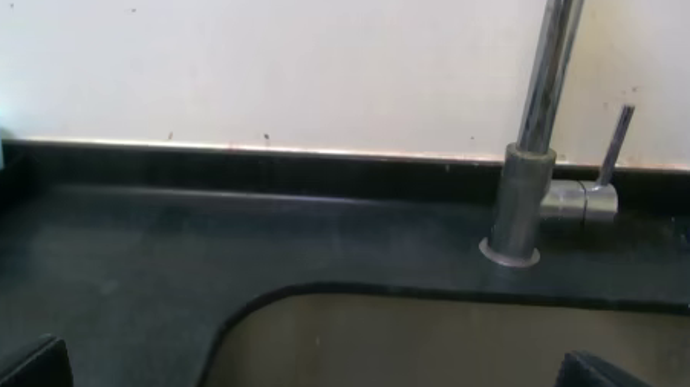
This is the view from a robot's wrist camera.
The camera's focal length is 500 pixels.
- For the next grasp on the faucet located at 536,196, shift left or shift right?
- right
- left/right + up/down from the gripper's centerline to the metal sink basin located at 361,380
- right 24 millimeters, down 168 millimeters
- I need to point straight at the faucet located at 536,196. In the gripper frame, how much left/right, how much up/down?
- right 162 millimeters, down 105 millimeters
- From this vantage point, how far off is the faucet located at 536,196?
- 381 millimeters
